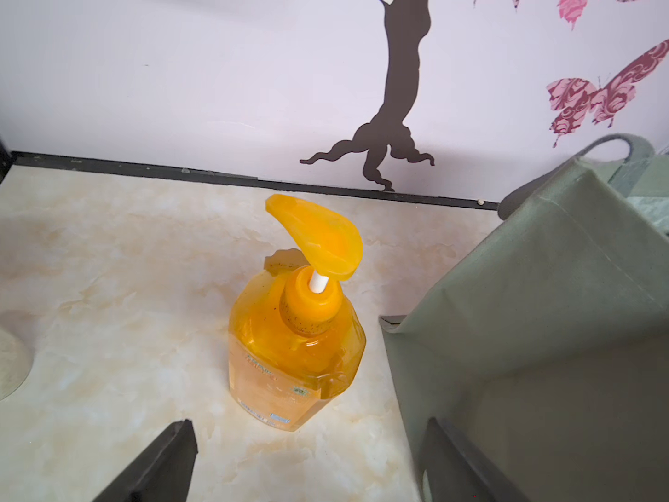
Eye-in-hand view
**Question:** Going 5 centimeters along the direction the fingers point: short of the orange pump bottle near [294, 344] still?
**Answer:** yes

**Question:** aligned with the orange pump bottle near [294, 344] within 2 centimeters?
**Answer:** no

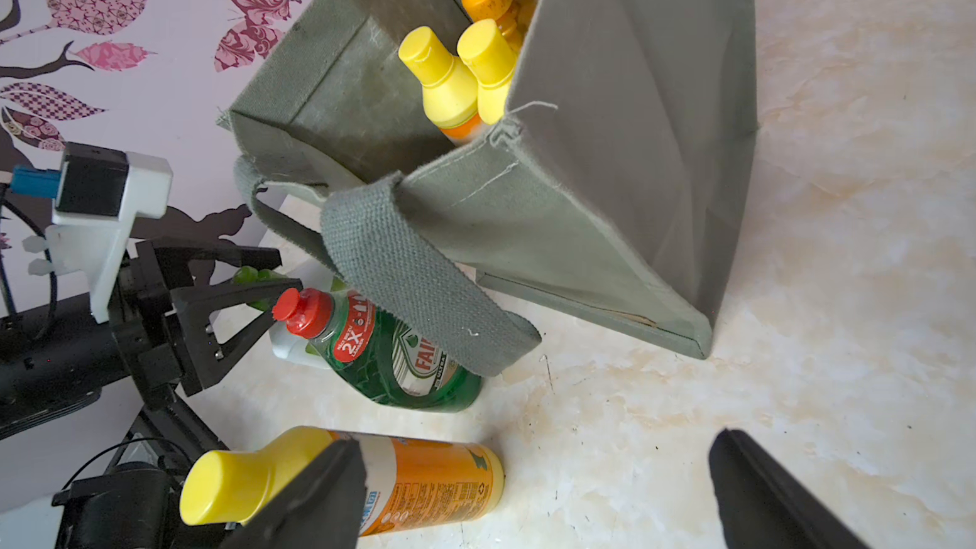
**Question:** Going 26 centimeters along the direction the fingers point: short of the orange yellow-capped bottle near [406, 484] still?
**Answer:** no

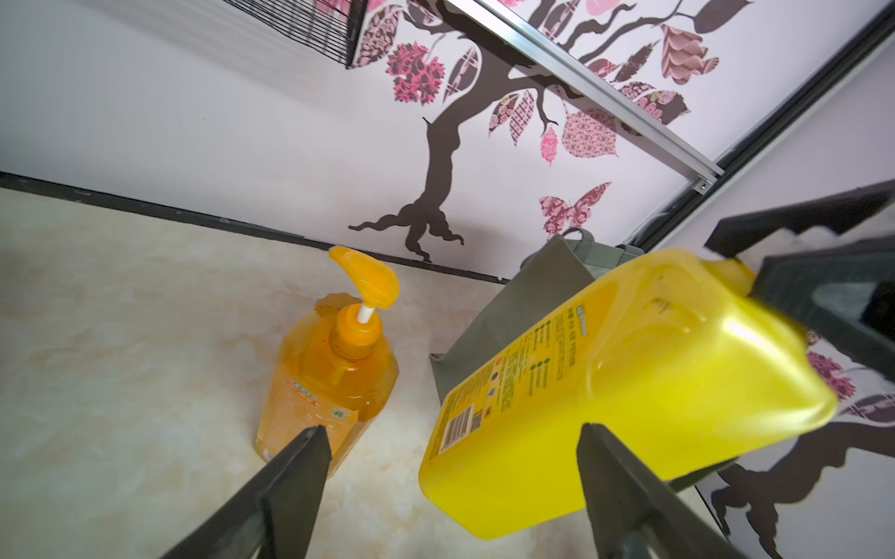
**Question:** Going 30 centimeters along the direction the fingers point: short of the orange pump bottle near [329, 378] still?
**Answer:** no

